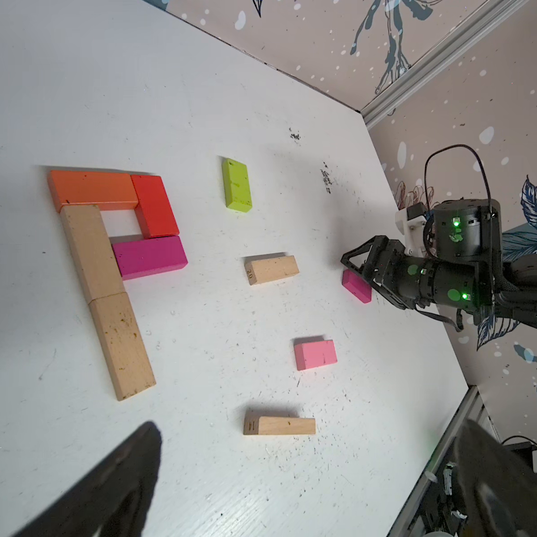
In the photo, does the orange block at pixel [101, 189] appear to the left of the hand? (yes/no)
yes
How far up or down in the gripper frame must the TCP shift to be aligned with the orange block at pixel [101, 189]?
up 0.023 m
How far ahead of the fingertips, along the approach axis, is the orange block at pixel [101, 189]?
0.199 m
